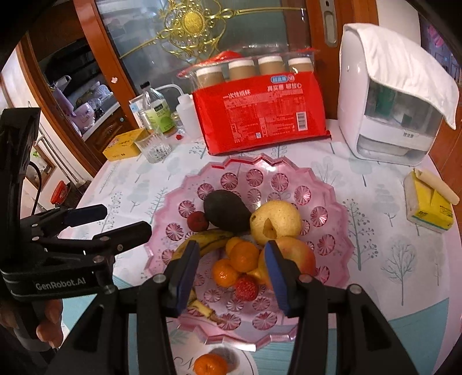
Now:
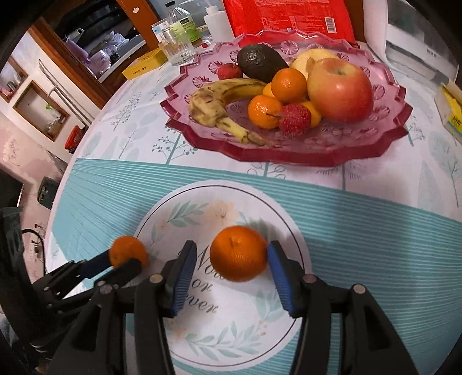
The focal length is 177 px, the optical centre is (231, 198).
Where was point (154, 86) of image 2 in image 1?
[132, 189]
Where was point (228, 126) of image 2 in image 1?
[197, 308]
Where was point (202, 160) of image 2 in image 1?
hidden
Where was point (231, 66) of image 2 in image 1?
[198, 217]
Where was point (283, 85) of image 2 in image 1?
[239, 262]
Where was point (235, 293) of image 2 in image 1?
out of view
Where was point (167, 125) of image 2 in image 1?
hidden
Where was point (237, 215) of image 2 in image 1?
hidden
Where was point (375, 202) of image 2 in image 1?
hidden
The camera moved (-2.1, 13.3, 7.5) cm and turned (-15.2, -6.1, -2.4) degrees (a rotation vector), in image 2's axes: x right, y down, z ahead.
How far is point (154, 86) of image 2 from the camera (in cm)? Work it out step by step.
Same point in image 1: (132, 189)
Lens distortion: too large to triangulate
Depth ~ 34.4 cm
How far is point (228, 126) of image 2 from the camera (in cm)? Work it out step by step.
Same point in image 1: (197, 308)
Lens distortion: too large to triangulate
Depth ~ 13.2 cm
